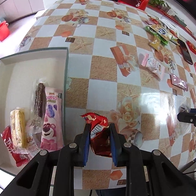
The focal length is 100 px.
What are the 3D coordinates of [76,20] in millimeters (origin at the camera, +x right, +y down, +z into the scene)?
(-71, -253, 241)

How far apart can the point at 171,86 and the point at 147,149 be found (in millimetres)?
194

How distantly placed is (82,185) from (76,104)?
0.179 meters

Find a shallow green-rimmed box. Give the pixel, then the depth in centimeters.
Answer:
[66,69], 17.8 centimeters

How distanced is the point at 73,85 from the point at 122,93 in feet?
0.341

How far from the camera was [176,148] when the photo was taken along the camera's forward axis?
0.195m

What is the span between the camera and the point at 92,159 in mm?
167

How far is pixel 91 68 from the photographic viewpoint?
209mm

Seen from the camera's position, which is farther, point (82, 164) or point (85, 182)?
point (85, 182)

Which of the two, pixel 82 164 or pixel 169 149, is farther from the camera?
pixel 169 149

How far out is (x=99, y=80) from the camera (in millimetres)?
205

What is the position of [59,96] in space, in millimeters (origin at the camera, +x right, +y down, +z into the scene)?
(-70, -4, 170)

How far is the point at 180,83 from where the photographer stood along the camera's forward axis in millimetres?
235

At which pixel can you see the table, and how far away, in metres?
(106, 90), 0.202 metres

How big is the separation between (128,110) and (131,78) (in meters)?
0.076

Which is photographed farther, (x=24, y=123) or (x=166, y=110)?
(x=166, y=110)

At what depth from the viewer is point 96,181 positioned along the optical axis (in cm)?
15.4

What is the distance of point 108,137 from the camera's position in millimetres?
112

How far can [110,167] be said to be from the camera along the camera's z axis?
6.54 inches

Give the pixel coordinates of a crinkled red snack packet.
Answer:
(100, 136)
